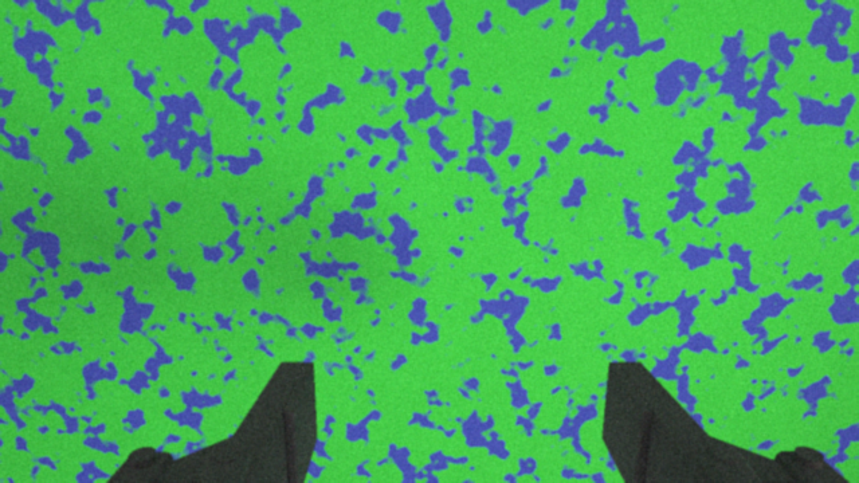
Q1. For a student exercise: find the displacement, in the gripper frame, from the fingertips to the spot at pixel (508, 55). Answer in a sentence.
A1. Relative to the gripper's fingertips, the spot at pixel (508, 55) is positioned 2.1 cm to the right, 8.9 cm up and 8.4 cm forward.

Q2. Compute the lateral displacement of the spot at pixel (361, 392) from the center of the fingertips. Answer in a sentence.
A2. The off-center distance of the spot at pixel (361, 392) from the gripper centerline is 3.6 cm to the left.

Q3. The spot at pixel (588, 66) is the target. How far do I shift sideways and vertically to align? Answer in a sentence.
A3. The gripper is lined up with the spot at pixel (588, 66) once it moves 5.0 cm to the right and 8.5 cm up.

